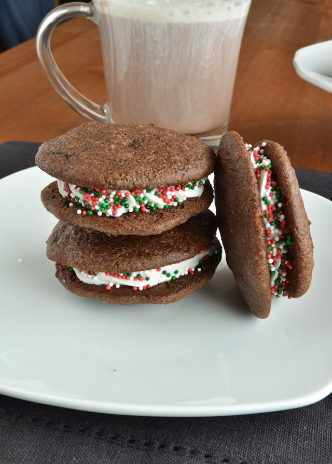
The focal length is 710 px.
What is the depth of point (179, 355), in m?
0.27
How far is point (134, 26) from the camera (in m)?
0.36
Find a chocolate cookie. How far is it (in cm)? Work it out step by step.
Position in the image: (263, 221)
Endpoints: (236, 133), (267, 315)
Apparent size = sqrt((267 - 236)^2 + (315 - 133)^2) = 185 px
True size ≈ 7.2 cm
Distance = focal length * true size / apparent size = 710 * 7.2 / 185 = 27.6 cm
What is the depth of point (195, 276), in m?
0.31
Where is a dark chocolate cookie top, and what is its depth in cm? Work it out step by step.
Position in the image: (243, 223)
Endpoints: (227, 133), (258, 316)
Apparent size = sqrt((258 - 227)^2 + (316 - 133)^2) = 186 px
True size ≈ 7.2 cm
Distance = focal length * true size / apparent size = 710 * 7.2 / 186 = 27.5 cm
